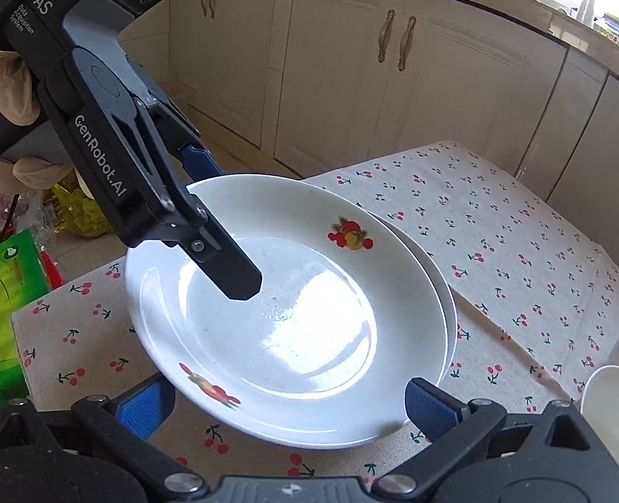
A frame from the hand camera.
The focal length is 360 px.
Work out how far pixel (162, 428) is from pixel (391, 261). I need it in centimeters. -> 15.7
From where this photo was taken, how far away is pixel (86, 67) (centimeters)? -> 9.9
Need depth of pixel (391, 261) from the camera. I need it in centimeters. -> 19.8
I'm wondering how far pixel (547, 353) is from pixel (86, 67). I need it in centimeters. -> 34.4
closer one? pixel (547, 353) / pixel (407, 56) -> pixel (547, 353)
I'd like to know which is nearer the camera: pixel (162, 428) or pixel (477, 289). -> pixel (162, 428)
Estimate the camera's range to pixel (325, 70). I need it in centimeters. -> 92.6
